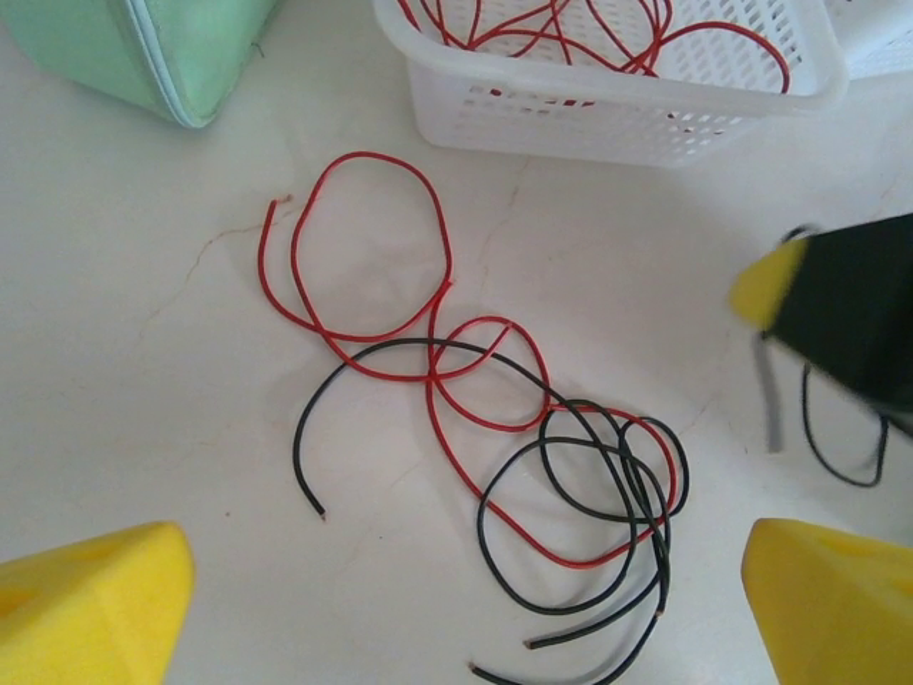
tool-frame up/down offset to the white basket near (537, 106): Up 5.6 cm.
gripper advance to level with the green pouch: 22.2 cm.
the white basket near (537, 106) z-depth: 30.1 cm.
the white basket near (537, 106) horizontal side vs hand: Right.
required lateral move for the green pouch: Left.
